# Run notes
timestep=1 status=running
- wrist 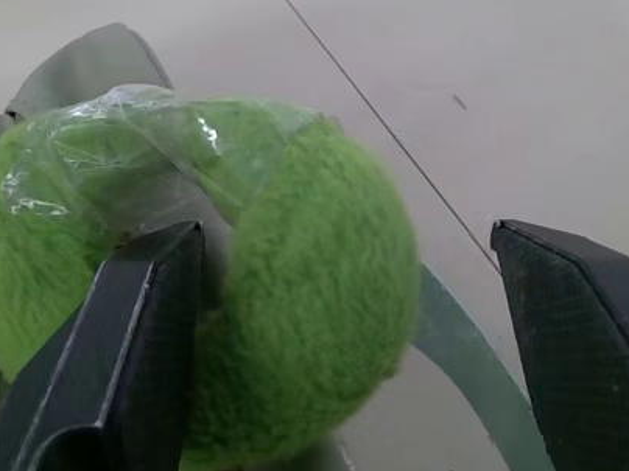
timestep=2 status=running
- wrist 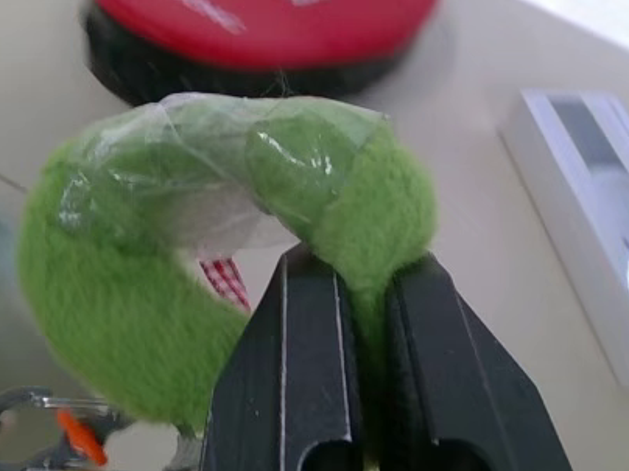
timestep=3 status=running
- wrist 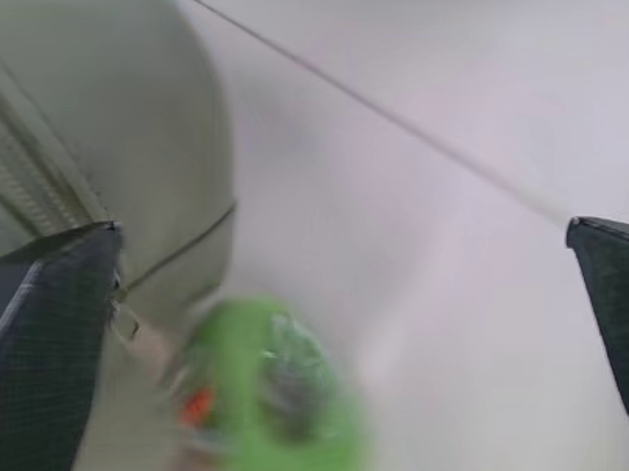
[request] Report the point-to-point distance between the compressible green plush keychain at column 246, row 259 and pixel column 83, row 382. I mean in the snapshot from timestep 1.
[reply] 3.4 cm
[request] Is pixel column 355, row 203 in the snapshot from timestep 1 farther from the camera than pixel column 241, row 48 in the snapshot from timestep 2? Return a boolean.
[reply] False
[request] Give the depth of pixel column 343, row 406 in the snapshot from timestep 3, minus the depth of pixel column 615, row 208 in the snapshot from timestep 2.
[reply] -15.9 cm
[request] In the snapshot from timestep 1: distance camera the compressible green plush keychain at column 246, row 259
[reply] 9.0 cm
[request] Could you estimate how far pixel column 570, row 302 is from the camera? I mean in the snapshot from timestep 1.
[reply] 7.9 cm
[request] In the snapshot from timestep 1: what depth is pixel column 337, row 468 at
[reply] 9.8 cm
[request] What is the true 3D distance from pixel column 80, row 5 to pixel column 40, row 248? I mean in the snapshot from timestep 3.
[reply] 5.1 cm
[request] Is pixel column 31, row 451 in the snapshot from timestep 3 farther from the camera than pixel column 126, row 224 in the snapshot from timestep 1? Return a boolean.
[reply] False
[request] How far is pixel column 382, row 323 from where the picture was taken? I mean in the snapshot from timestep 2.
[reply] 7.8 cm
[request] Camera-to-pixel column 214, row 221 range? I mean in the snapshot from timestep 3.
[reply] 15.2 cm
